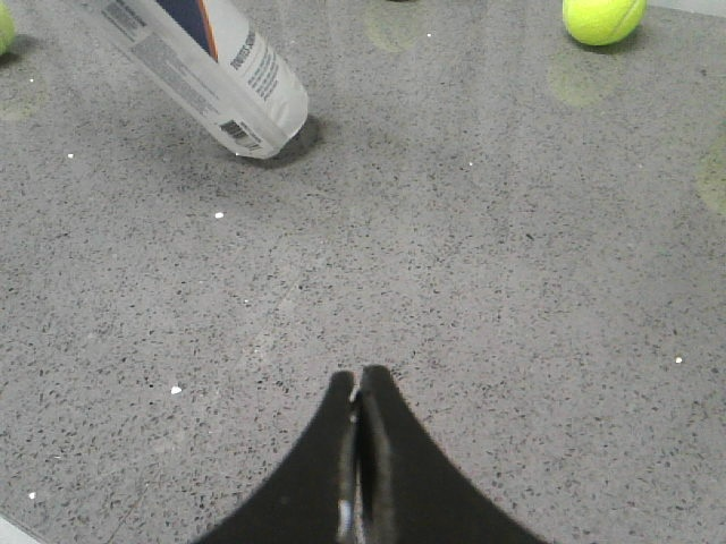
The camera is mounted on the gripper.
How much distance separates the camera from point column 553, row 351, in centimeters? 31.1cm.
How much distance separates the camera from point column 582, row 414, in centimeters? 28.6cm.
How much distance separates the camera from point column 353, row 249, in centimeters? 36.5cm.
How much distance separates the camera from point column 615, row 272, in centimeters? 34.6cm.
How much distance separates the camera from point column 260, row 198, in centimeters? 40.1cm.
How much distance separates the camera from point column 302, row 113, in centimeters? 39.8cm.
